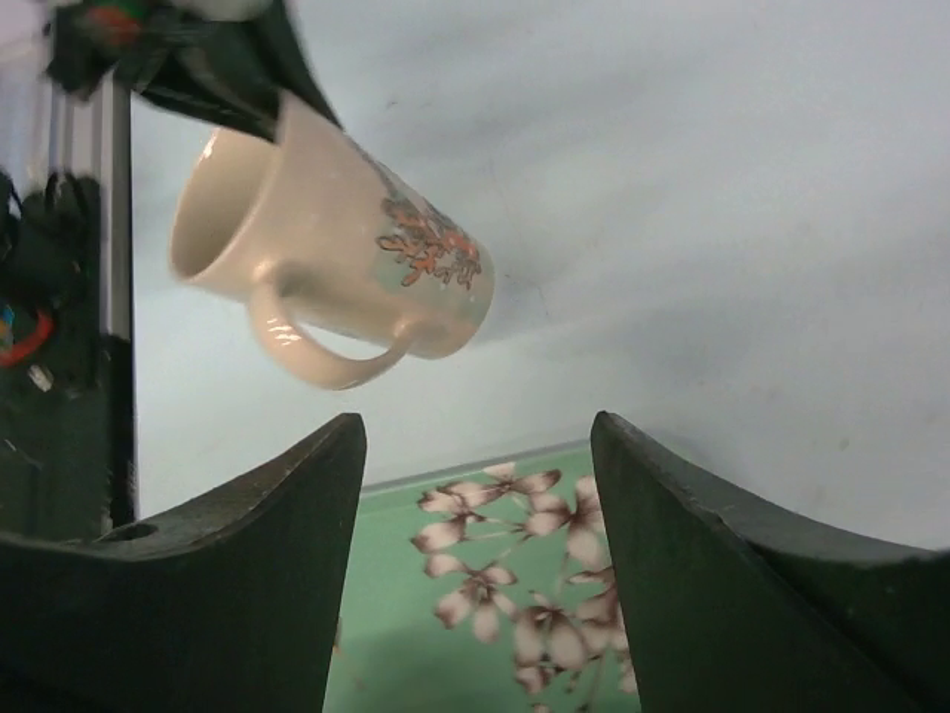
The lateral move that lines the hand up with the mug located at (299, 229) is 7.0cm to the left.
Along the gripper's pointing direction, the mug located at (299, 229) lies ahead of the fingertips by 10.0cm.
